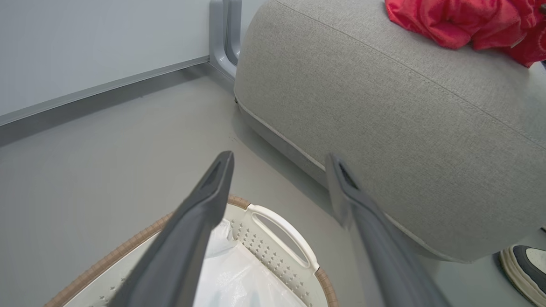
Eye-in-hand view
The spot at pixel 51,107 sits 44.4 cm from the camera.
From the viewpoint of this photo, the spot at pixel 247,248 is 36.6 cm away.
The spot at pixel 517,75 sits 29.4 cm from the camera.
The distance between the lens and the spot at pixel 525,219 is 27.6 cm.
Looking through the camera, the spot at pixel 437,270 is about 47.4 cm away.
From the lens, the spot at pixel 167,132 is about 54.5 cm away.
